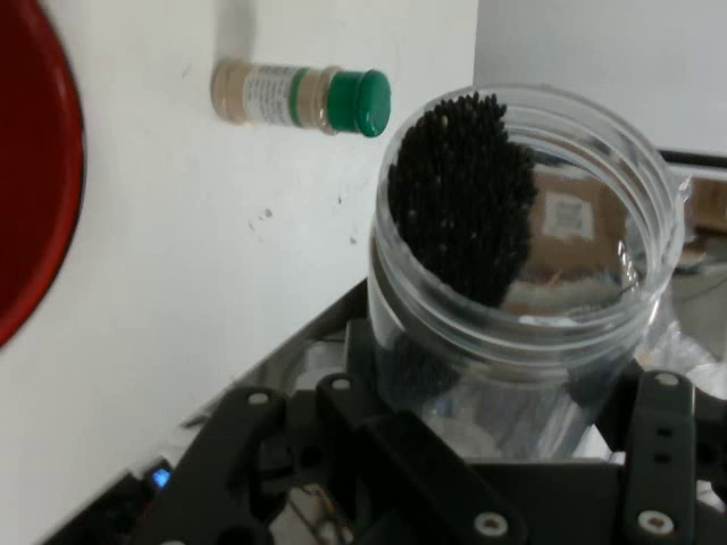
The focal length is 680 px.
Q1. How far back from the lens is the surface at (x=434, y=458) (cm)? Round it. Tell me briefly.
A1. Roughly 11 cm.

Q2. depth from camera for the surface at (x=422, y=477)
Measure in cm. Round it. Tell me briefly.
A2. Looks like 10 cm.

Q3. Which of the surface at (x=283, y=170) or the surface at (x=33, y=162) is the shorter distance from the camera? Tell me briefly.
A3. It looks like the surface at (x=33, y=162) is nearer.

Q4. How far is the surface at (x=416, y=50) from me, looking through this camera (cm)? Round it. Tell me briefly.
A4. It's roughly 64 cm from the lens.

Q5. From the camera, how far is the surface at (x=247, y=235) (cm)? Round it. Tell me briefly.
A5. Maybe 46 cm.

